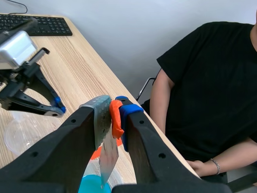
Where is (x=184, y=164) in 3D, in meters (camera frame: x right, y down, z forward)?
(0.156, 0.190, 0.464)

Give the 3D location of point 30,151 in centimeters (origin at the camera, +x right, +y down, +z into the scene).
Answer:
(-3.7, 2.1, 6.4)

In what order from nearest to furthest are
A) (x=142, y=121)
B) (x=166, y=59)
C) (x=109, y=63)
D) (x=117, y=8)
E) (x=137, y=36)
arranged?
(x=142, y=121) < (x=166, y=59) < (x=117, y=8) < (x=137, y=36) < (x=109, y=63)

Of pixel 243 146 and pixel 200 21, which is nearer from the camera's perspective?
pixel 243 146

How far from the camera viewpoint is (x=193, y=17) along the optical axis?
74.9 centimetres

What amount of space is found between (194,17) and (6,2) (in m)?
0.847

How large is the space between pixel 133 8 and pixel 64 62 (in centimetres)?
39.8

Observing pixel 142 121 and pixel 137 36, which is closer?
pixel 142 121

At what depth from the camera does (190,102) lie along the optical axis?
2.105ft

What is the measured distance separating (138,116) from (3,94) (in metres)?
0.227

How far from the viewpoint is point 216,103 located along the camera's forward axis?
598 mm

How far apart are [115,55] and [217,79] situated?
0.519m

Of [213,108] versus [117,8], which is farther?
[117,8]

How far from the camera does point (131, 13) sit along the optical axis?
0.755 meters

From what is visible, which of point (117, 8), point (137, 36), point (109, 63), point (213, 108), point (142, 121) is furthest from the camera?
point (109, 63)

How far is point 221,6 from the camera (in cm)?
71.1

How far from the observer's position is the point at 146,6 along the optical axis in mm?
733

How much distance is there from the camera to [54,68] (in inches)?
21.45

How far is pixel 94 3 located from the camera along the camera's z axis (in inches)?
28.95

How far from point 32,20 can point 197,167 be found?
2.189ft

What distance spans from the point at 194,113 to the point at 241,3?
0.508 meters

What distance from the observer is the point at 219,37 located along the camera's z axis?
1.928 ft

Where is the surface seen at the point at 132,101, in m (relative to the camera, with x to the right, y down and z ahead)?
(0.014, 0.016, 0.571)
